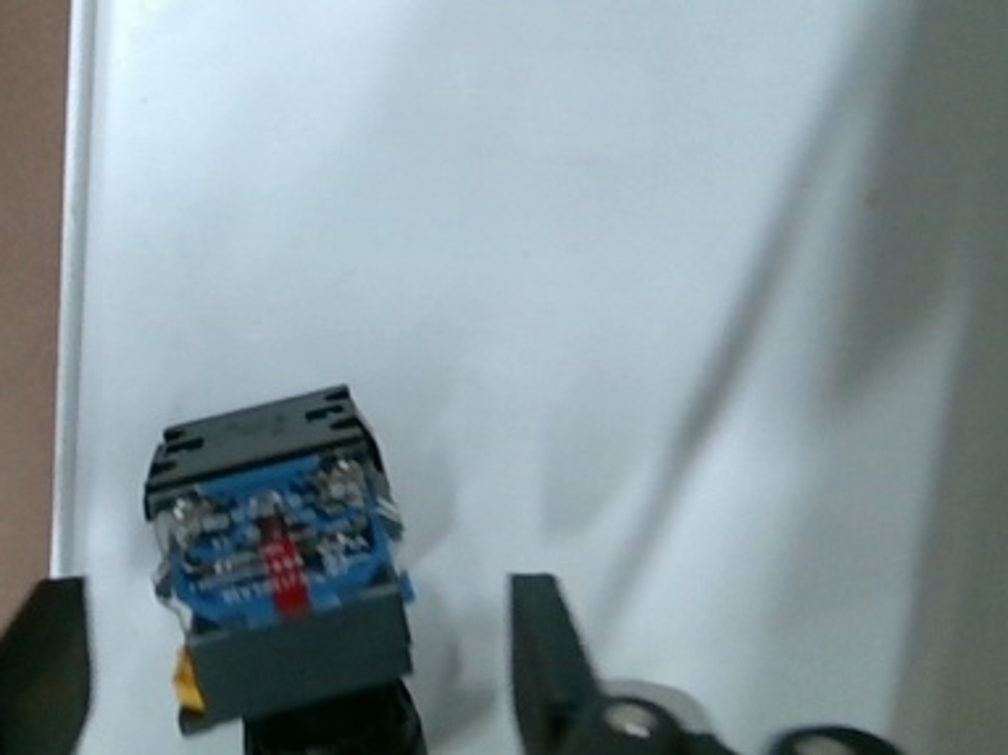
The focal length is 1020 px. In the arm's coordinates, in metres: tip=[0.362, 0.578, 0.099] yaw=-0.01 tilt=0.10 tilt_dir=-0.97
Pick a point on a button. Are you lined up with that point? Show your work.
Button: pixel (288, 608)
Going straight down, the gripper lands at: (297, 614)
Error right in the image: about -0.001 m
Error up in the image: about 0.008 m
Image right, in the arm's axes = (cos(yaw), sin(yaw)) = (cos(-0.01), sin(-0.01)) = (1.000, -0.010)
Image up, in the arm's axes = (-sin(yaw), cos(yaw)) = (0.010, 1.000)
Move = error right * image right + error up * image up = -0.001 * (1.000, -0.010) + 0.008 * (0.010, 1.000) = (-0.001, 0.008) m
Target = tip + move = (0.362, 0.578) + (-0.001, 0.008) = (0.361, 0.586) m
Distance to move = sqrt((-0.001)^2 + 0.008^2) = 0.008 m
Lined up (within 0.02 m)? 0.008 < 0.02, so yes
